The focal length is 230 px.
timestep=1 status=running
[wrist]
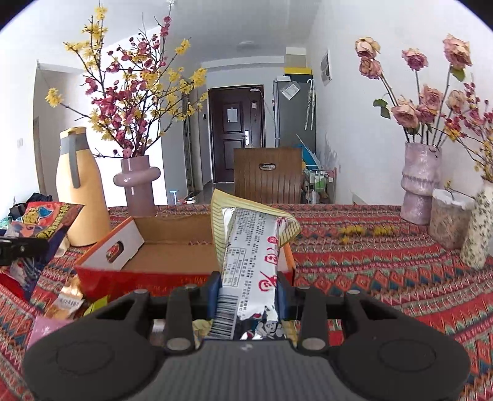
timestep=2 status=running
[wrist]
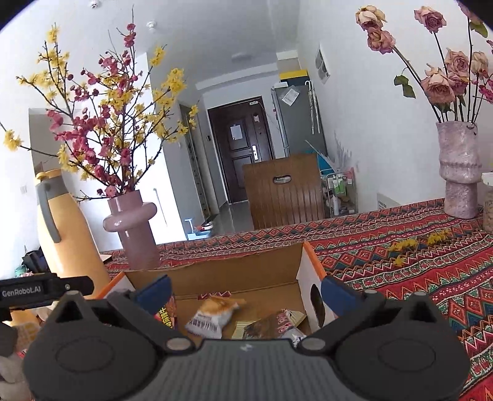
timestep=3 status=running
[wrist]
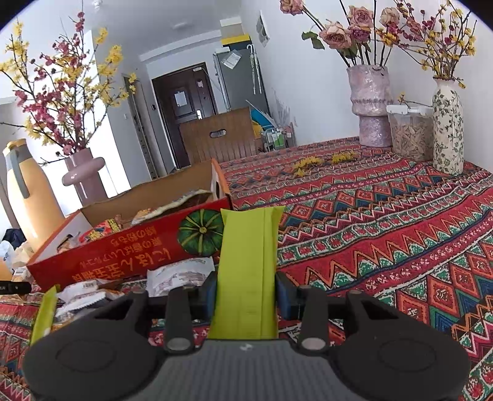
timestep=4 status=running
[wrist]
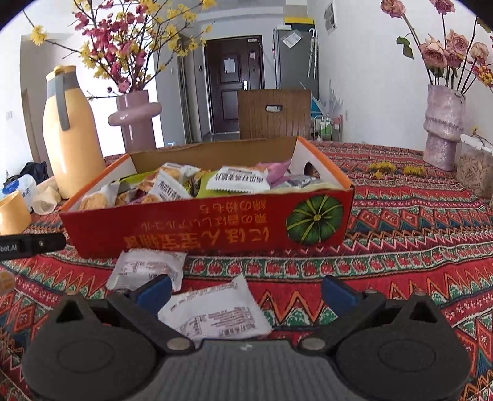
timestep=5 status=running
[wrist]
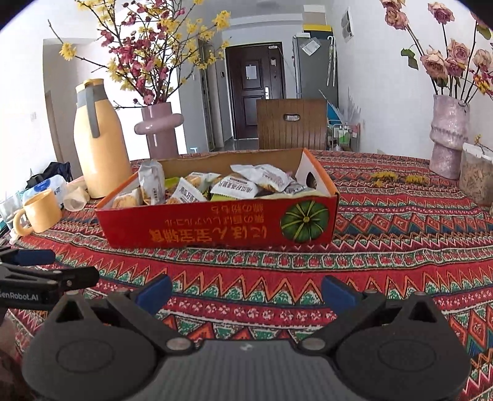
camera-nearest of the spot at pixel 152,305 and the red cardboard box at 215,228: The spot at pixel 152,305.
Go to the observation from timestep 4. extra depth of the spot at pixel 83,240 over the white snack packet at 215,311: 6.2 cm.
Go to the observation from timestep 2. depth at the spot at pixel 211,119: 441.3 cm.
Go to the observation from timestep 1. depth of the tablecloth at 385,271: 35.5 cm.
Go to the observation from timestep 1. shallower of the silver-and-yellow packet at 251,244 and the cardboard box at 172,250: The silver-and-yellow packet.
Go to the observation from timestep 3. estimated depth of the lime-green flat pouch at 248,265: 12.3 cm.
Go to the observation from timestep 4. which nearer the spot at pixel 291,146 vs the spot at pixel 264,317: The spot at pixel 264,317.
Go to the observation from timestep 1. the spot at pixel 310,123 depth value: 283.3 cm.
